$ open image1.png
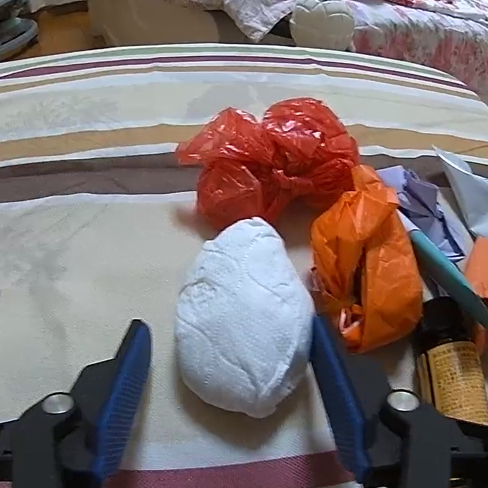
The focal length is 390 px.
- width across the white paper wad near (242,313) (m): 0.040
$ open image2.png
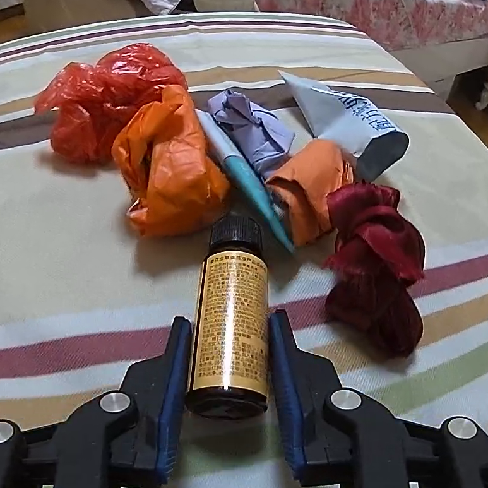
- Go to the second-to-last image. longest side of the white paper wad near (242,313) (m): 0.059
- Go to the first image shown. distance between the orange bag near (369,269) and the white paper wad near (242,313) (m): 0.046
